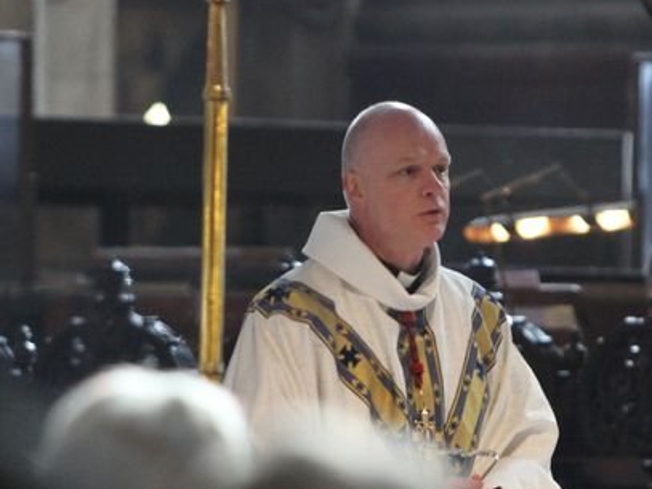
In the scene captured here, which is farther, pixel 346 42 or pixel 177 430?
pixel 346 42

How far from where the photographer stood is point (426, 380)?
14.5 metres

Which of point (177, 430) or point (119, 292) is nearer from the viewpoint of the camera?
point (177, 430)

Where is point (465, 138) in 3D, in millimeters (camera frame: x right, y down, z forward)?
(676, -513, 30714)

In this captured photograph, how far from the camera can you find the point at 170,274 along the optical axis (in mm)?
28866

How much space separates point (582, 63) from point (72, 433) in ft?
123

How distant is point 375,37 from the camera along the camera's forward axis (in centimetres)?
4308

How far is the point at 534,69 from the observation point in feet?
141

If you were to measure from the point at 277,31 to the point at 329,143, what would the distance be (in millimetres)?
13287

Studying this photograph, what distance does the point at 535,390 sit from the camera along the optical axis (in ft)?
48.5

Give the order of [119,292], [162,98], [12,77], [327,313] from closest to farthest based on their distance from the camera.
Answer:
[327,313] < [119,292] < [12,77] < [162,98]

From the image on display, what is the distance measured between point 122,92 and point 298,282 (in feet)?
89.6

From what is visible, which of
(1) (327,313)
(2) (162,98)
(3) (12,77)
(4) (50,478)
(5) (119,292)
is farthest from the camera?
(2) (162,98)

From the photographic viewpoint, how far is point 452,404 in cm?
1459

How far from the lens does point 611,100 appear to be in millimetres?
42817

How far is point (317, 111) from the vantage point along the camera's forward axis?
4239 centimetres

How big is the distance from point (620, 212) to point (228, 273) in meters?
2.08

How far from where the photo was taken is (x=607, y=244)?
3199 cm

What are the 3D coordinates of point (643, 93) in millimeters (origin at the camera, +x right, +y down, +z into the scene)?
(1834, -871, 36609)

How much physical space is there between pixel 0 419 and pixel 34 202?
13.3 m

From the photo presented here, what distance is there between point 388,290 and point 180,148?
15364 mm

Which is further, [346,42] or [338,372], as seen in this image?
[346,42]

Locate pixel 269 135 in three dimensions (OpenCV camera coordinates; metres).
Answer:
(-0.26, -0.50, 29.36)
